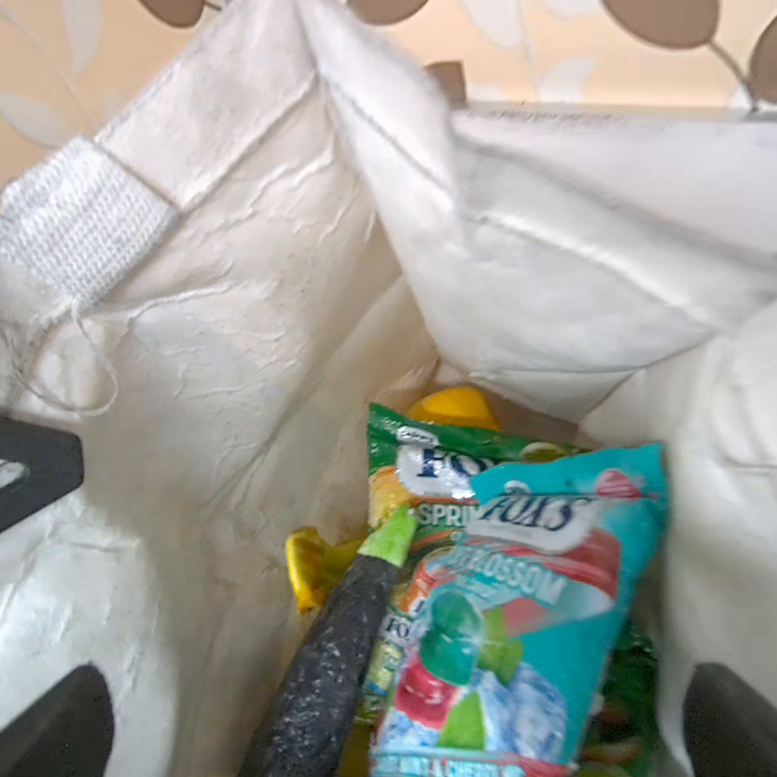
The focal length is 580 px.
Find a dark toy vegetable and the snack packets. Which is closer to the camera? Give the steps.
Dark toy vegetable: at (314, 715), depth ≈ 25.5 cm
Snack packets: at (521, 625), depth ≈ 20.6 cm
Comparison: 20.6 < 25.5
Closer: snack packets
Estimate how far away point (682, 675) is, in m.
0.18
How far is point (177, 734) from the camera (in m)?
0.22
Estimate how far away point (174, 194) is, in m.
0.17
